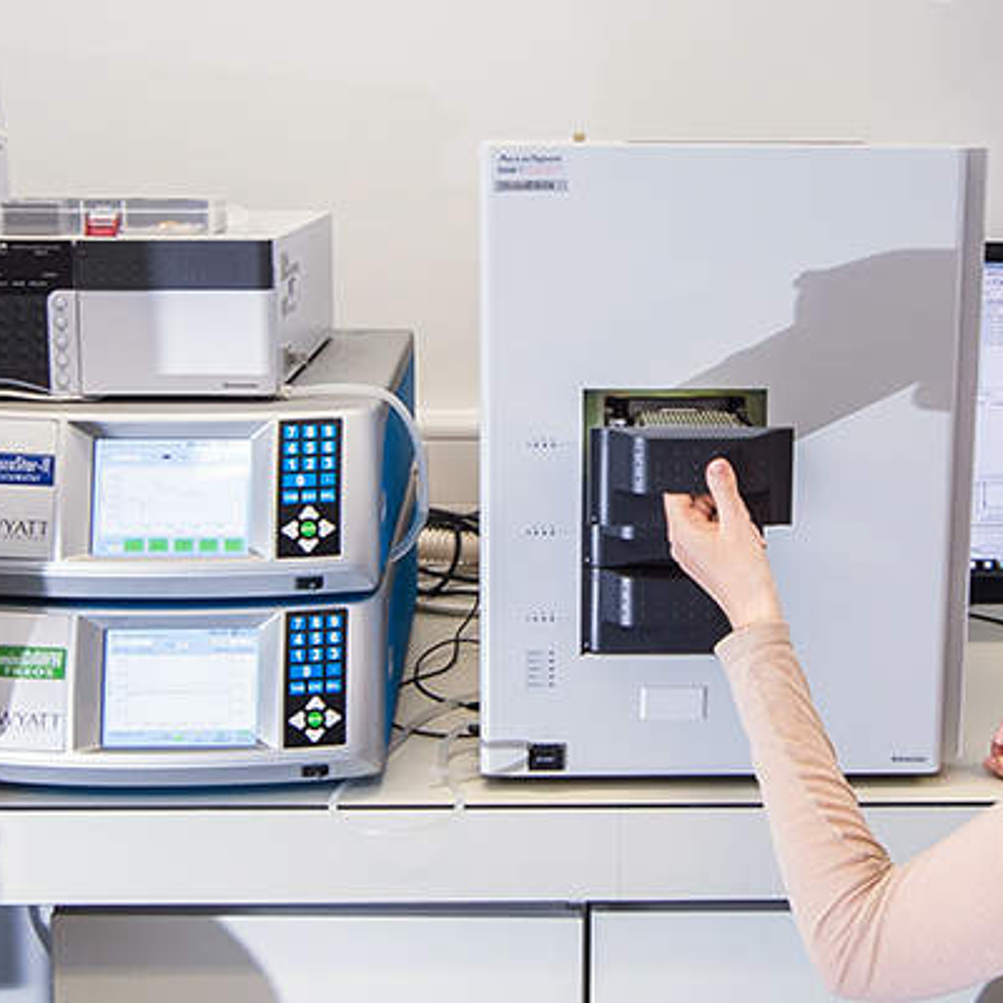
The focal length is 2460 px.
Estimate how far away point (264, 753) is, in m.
1.898
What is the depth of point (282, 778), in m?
1.932
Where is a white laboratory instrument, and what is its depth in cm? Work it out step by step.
Location: (748, 379)
Edge pixels: (675, 773), (763, 146)
Size in pixels = √((763 − 675)² + (773 − 146)²) = 633 px
Actual size ≈ 46.8 cm
Distance = focal length × actual size / size in pixels = 2460 × 46.8 / 633 = 181.9 cm
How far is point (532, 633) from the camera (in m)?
1.895
